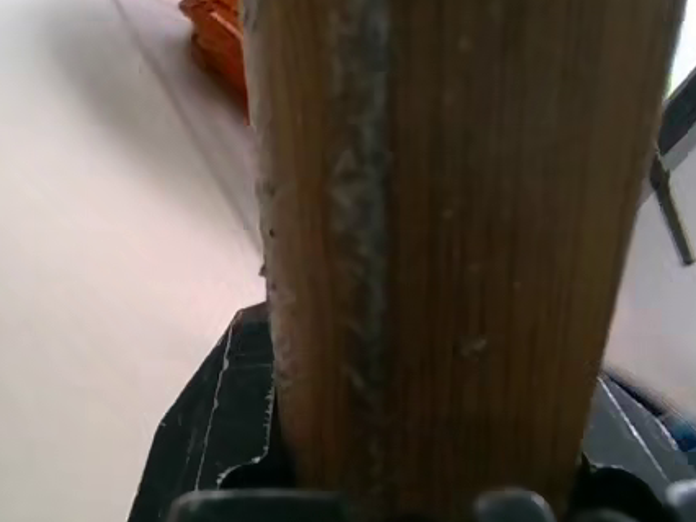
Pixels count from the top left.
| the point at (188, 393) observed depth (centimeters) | 7.7 |
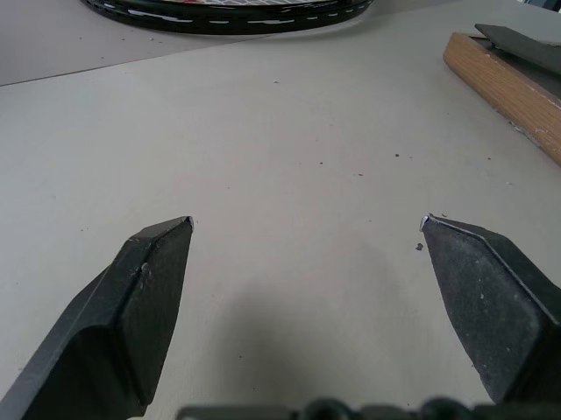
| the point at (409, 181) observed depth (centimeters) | 16.3 |
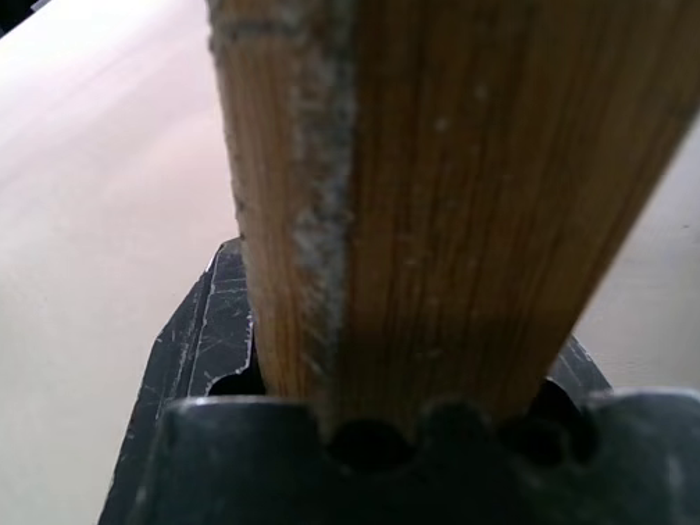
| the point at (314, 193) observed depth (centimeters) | 5.8 |
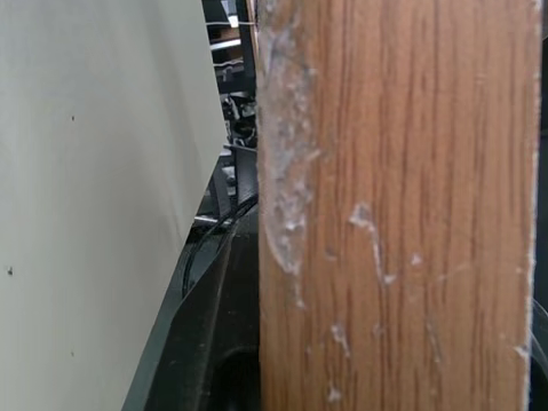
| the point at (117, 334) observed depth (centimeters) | 24.3 |
